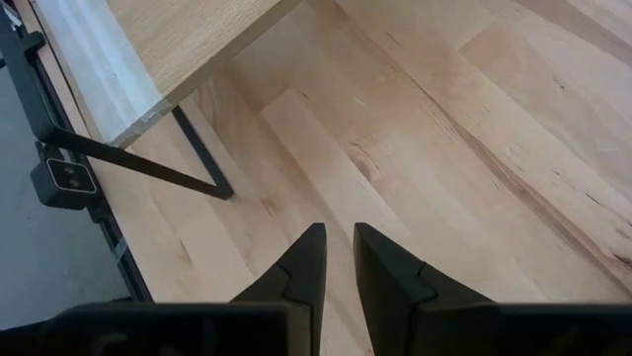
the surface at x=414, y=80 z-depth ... 30.0 centimeters
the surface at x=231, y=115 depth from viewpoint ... 34.7 centimeters
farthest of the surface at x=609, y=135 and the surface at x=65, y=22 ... The surface at x=609, y=135
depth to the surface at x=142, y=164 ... 20.6 centimeters
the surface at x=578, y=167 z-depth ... 24.9 centimeters
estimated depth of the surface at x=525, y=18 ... 28.4 centimeters
